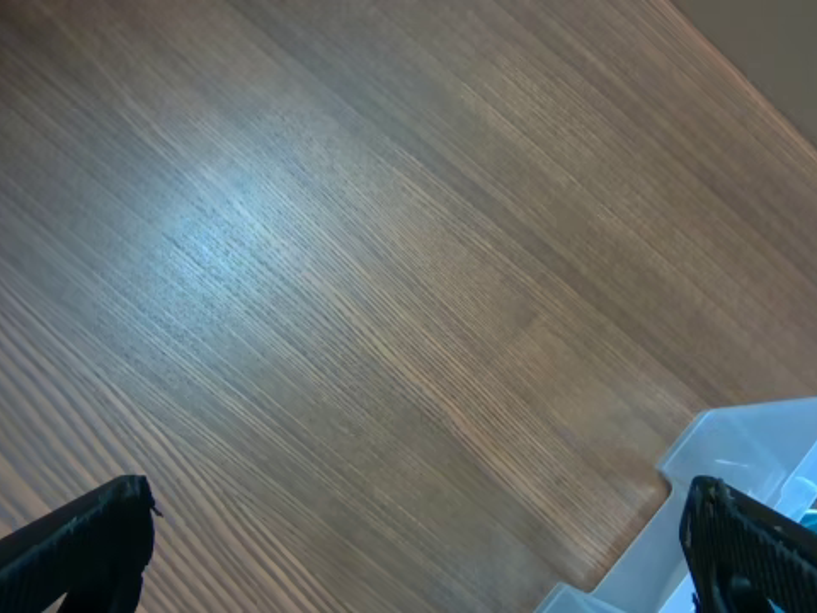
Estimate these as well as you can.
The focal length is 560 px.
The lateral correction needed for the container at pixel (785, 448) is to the right.
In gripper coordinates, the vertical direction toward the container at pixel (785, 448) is down.
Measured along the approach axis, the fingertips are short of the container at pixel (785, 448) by 6.2 inches.
